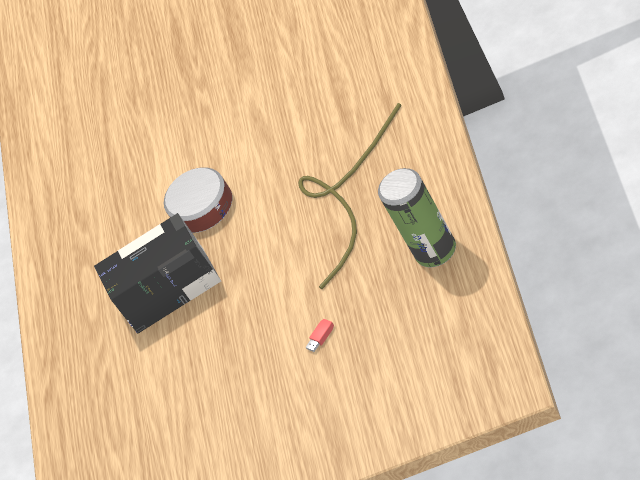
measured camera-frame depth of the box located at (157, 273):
8 ft
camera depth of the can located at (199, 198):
9 ft
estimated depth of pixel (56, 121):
9 ft
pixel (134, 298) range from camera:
8 ft
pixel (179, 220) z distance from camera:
8 ft
